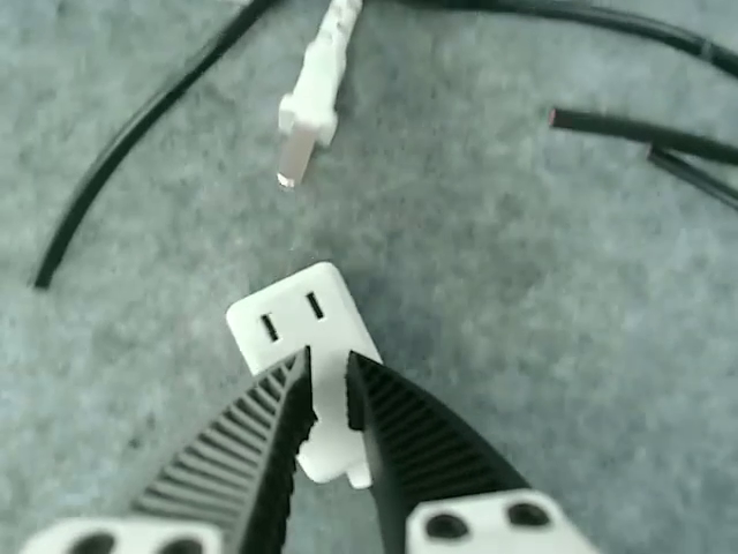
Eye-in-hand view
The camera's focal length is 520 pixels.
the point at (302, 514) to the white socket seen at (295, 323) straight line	0.046m
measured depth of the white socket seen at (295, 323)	0.116m
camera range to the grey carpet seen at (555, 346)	0.125m
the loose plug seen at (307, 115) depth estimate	0.110m
